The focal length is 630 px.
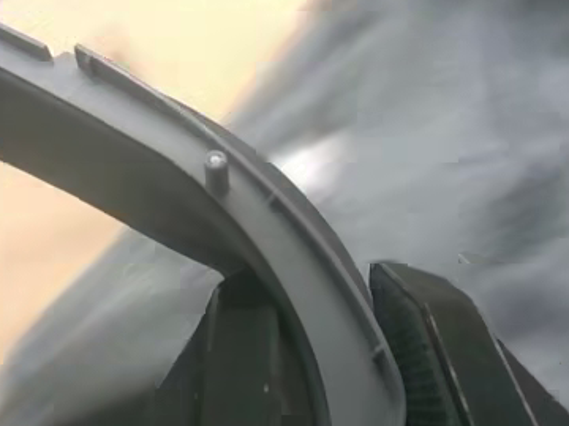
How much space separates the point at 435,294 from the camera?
80 millimetres

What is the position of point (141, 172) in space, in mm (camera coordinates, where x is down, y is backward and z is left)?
(-5, -83, 19)

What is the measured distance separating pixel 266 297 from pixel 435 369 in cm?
2.1

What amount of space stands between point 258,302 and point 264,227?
11 millimetres

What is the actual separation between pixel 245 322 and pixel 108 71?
4.0 cm

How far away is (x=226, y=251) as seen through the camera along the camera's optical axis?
84mm

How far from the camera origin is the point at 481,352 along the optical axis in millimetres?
69

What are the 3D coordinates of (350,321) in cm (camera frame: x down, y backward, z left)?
(1.4, -7.9, -0.8)

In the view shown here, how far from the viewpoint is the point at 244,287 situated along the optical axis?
0.250ft

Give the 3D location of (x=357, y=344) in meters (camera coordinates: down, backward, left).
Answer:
(0.016, -0.077, -0.009)

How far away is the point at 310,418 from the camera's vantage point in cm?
7.3

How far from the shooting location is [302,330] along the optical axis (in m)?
0.075

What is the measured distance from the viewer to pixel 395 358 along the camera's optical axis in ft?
0.253

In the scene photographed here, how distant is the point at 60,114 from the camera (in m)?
0.081

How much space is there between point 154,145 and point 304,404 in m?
0.037

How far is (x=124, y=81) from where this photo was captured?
8.4cm

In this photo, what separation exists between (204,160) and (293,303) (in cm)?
2.2
